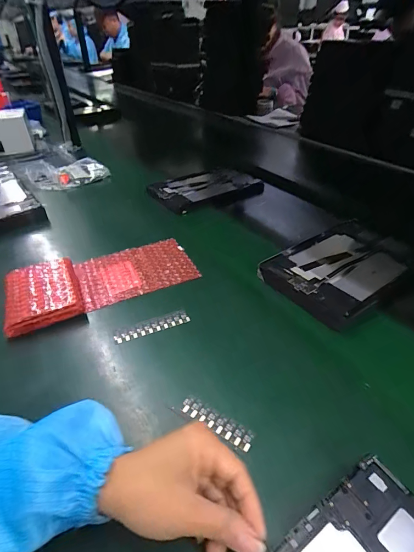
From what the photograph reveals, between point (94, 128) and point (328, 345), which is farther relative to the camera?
point (94, 128)

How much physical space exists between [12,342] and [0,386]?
0.205ft

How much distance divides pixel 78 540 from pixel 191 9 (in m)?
2.744

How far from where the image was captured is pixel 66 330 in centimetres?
44.1

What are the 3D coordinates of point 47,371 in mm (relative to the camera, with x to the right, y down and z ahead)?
(-189, 113, 389)

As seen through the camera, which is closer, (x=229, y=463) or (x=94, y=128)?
(x=229, y=463)

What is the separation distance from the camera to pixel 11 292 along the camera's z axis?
455mm

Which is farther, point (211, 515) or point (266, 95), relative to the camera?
point (266, 95)

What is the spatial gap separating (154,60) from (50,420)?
7.910 ft

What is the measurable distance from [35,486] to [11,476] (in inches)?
0.81

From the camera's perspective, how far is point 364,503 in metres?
0.249

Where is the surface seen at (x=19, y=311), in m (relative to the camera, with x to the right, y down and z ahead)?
(-0.244, 0.047, 0.428)

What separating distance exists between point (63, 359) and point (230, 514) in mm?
266

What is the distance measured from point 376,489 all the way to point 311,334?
18.4 centimetres

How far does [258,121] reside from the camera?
1339 millimetres

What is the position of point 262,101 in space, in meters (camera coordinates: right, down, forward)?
(0.265, -0.829, 1.562)

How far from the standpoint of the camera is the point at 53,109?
69.91 inches

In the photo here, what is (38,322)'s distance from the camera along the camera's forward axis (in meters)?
0.430

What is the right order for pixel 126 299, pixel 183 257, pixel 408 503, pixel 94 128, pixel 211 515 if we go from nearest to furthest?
pixel 211 515 < pixel 408 503 < pixel 126 299 < pixel 183 257 < pixel 94 128

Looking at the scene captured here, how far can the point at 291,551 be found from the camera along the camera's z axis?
22.9 cm

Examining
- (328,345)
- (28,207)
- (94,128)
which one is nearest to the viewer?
(328,345)

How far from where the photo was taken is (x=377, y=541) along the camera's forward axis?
23.2cm

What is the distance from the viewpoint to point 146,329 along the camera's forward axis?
427 millimetres
